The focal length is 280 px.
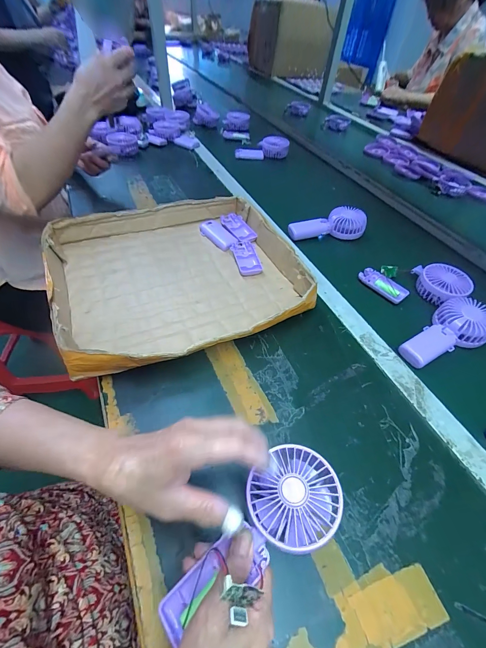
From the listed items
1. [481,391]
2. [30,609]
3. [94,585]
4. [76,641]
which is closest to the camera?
[30,609]

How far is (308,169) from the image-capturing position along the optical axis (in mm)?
1067

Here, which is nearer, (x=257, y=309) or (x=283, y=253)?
(x=257, y=309)

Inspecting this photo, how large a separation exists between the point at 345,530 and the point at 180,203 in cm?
65.3

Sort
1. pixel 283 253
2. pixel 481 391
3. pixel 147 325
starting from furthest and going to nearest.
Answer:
pixel 481 391
pixel 283 253
pixel 147 325

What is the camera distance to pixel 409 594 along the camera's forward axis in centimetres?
28.0

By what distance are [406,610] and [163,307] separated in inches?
18.84

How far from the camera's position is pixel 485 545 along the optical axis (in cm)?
31.3

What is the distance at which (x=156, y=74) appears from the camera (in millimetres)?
1820

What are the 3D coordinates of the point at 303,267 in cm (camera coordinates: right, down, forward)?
(10.7, -9.9, 49.8)

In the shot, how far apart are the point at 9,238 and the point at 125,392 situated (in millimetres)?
513

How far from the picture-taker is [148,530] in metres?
0.297

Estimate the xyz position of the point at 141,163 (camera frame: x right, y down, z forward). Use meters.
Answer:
(-0.327, -0.518, 0.914)

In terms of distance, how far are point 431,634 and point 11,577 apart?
36.3 centimetres

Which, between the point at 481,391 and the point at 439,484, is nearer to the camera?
the point at 439,484

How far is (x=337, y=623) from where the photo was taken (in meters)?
0.264

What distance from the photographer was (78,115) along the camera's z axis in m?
0.602

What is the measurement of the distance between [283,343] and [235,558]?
0.291 metres

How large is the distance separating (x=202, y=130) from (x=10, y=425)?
4.427 feet

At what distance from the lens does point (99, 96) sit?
0.553m

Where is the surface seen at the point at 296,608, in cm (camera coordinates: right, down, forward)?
(5.1, 27.0, 26.8)

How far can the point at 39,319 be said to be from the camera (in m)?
0.767

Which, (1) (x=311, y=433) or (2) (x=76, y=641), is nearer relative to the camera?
(2) (x=76, y=641)
